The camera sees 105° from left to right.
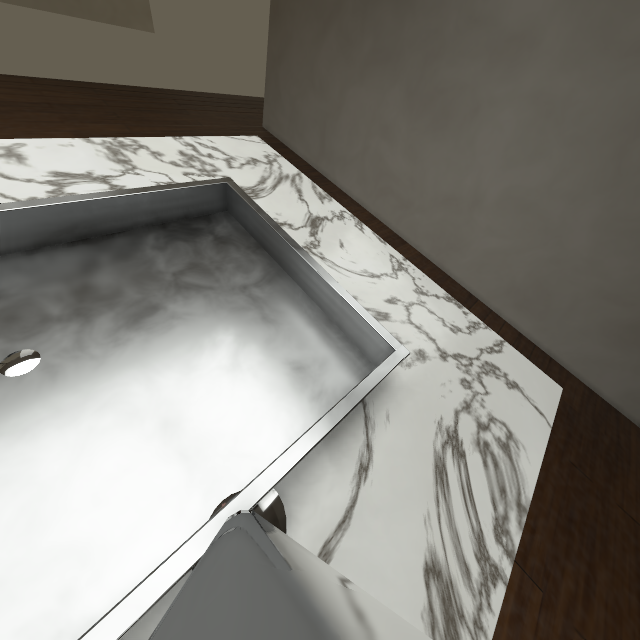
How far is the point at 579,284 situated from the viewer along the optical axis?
168.8cm

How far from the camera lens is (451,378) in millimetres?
458

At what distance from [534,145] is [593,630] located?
8.120ft

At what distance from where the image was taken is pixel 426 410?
0.41m

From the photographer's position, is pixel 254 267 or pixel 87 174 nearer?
pixel 254 267

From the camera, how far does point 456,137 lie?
5.980 ft

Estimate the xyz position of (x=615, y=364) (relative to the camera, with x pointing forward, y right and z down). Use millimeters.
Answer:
(1732, 2092, 315)

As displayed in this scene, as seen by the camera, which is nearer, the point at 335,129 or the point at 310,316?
the point at 310,316

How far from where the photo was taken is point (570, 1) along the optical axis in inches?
49.52

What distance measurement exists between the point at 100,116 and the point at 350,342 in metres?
3.46

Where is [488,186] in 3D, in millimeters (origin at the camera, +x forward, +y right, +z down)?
(1812, 1248, -989)

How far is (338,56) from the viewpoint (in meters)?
2.17

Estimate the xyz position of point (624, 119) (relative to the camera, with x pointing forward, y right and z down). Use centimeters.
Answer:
(129.2, 160.9, -105.9)

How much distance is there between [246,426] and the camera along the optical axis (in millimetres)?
306

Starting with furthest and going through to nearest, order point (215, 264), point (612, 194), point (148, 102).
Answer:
point (148, 102) > point (612, 194) > point (215, 264)

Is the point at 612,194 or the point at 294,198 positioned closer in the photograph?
the point at 294,198

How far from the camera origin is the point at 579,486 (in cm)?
138.3

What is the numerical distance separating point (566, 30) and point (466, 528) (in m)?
2.35

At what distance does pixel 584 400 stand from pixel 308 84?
3.69 metres

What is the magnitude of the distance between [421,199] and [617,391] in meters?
2.08

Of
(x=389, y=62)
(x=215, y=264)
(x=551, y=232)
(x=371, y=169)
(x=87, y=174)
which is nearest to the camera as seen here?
(x=215, y=264)

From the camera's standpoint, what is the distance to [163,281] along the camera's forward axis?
39.6 centimetres

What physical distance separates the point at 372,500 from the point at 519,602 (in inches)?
54.57
